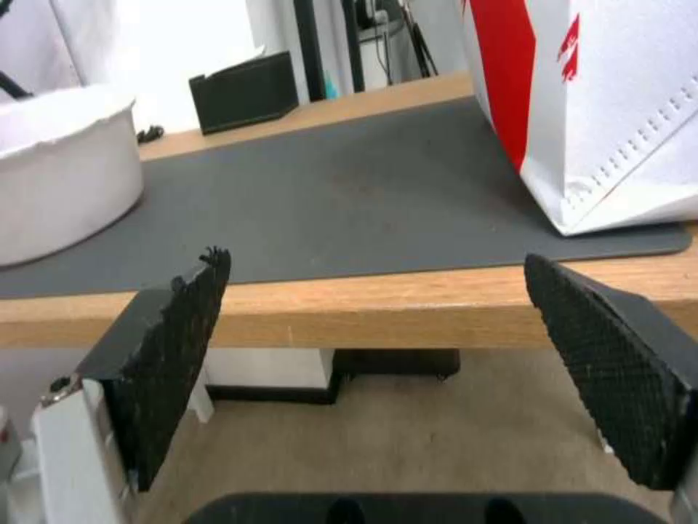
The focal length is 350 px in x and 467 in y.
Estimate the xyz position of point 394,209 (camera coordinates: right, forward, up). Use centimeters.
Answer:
(4.0, 32.1, 3.4)

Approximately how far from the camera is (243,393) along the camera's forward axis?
1.331 meters

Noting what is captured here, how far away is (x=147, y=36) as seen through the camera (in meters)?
0.904

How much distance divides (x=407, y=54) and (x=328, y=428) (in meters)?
2.394

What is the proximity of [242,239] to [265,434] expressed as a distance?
98.6 cm

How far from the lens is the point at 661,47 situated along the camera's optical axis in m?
0.187

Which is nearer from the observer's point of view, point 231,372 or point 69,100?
point 69,100

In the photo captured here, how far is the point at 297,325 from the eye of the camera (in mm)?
253

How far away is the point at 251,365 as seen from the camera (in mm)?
1306

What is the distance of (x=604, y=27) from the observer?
189 mm

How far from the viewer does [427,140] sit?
0.441 meters

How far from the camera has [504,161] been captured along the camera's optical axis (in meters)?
0.346

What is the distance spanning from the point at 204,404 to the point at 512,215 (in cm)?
128.1

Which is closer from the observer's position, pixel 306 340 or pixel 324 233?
pixel 306 340

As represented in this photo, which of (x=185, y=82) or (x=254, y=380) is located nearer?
(x=185, y=82)

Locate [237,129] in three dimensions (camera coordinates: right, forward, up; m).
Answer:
(-0.250, 0.782, 0.218)

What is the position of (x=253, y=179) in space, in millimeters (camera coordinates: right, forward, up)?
(-129, 472, 81)

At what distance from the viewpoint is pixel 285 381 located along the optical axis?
1.291m

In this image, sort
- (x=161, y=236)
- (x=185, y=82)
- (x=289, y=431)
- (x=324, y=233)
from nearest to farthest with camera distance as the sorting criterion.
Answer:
(x=324, y=233) < (x=161, y=236) < (x=185, y=82) < (x=289, y=431)

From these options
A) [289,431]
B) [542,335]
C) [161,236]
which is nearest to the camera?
[542,335]

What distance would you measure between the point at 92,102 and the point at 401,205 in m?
0.507

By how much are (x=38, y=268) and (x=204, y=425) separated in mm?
1001

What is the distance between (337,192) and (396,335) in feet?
0.564
